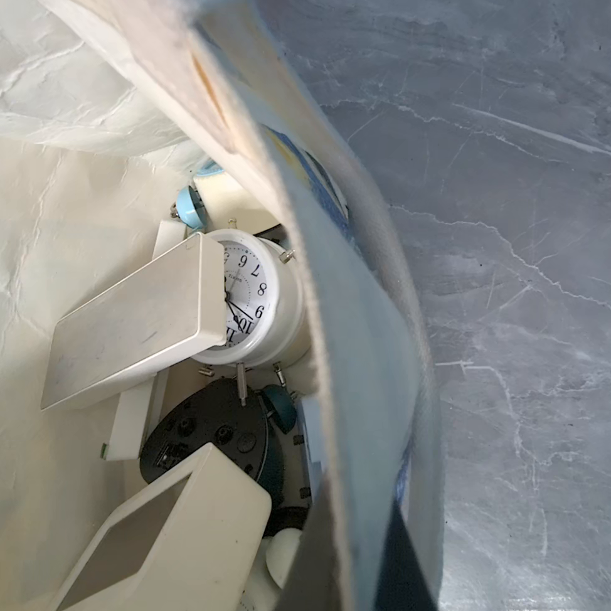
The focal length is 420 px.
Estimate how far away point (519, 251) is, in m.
0.34
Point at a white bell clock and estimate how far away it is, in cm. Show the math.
Pixel: (249, 295)
Edge pixels: (249, 367), (262, 239)
Apparent size = sqrt((262 - 249)**2 + (367 - 239)**2) = 129 px
Real size ~ 8.0 cm
Depth = focal length * real size / apparent size = 420 * 8.0 / 129 = 26.0 cm
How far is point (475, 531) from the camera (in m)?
0.31
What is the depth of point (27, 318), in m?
0.28
